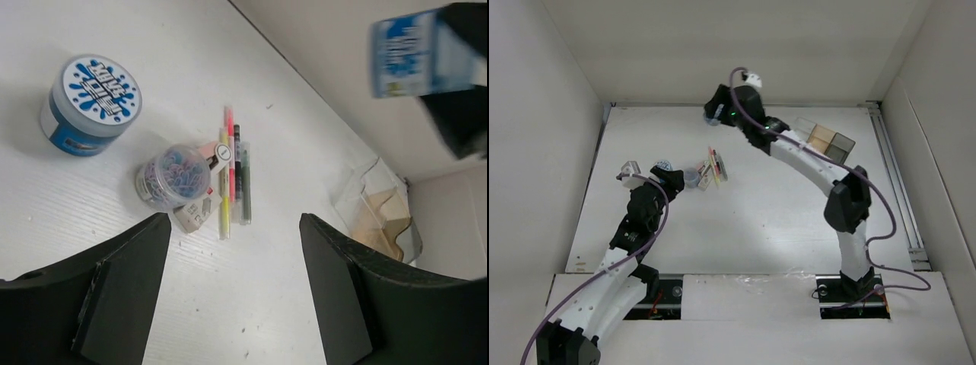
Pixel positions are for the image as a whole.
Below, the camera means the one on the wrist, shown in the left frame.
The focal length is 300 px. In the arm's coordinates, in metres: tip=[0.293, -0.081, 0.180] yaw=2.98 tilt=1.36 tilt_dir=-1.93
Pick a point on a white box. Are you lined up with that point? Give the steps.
White box: at (196, 213)
Where the gripper would land if lowered straight down: (108, 259)
Gap right in the image ≈ 0.082 m
Gap up in the image ≈ 0.057 m
Image right, in the arm's axes = (cos(yaw), sin(yaw)) = (cos(2.98), sin(2.98)) = (-0.987, 0.161)
Image up, in the arm's axes = (-sin(yaw), cos(yaw)) = (-0.161, -0.987)
Move = gap right · image right + gap up · image up = 0.082 · (-0.987, 0.161) + 0.057 · (-0.161, -0.987) = (-0.090, -0.043) m
Target = tip + move = (0.293, -0.081) + (-0.090, -0.043) = (0.203, -0.124) m
Distance to move = √((-0.090)² + (-0.043)²) = 0.100 m
Lined up (within 0.02 m)? 0.100 ≥ 0.02, so no
